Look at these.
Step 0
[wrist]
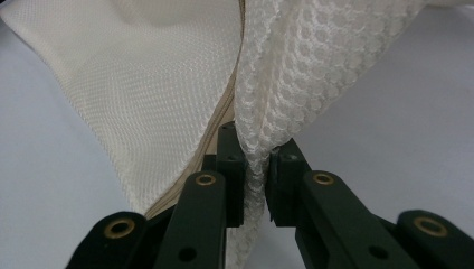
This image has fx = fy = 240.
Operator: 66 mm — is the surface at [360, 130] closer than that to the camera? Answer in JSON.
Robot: {"value": false}
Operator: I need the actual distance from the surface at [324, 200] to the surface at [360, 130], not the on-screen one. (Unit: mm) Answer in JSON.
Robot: {"value_mm": 120}
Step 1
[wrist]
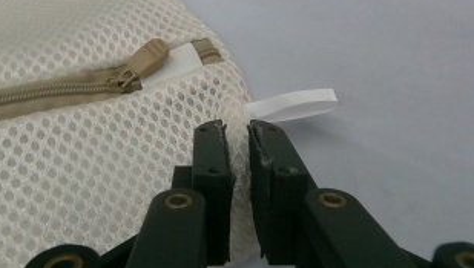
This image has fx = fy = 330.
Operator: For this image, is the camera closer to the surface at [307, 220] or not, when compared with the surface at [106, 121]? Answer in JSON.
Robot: {"value": true}
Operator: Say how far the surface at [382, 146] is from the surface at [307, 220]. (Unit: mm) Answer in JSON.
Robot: {"value_mm": 100}
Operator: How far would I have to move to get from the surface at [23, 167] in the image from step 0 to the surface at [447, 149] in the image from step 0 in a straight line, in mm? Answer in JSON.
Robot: {"value_mm": 339}
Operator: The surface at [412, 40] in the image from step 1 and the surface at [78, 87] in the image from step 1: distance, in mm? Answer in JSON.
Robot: {"value_mm": 165}
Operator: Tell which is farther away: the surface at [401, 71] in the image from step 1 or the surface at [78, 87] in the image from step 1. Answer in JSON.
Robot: {"value": "surface at [401, 71] in the image from step 1"}
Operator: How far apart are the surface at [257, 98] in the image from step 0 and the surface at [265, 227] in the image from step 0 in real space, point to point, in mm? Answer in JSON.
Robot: {"value_mm": 94}
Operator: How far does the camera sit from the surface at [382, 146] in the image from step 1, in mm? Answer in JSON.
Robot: {"value_mm": 155}
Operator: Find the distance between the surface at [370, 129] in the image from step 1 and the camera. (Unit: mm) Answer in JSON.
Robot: {"value_mm": 159}
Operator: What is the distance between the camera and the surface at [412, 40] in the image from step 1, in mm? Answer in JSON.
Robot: {"value_mm": 178}
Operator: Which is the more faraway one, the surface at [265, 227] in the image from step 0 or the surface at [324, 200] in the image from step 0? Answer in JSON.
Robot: {"value": "surface at [265, 227] in the image from step 0"}
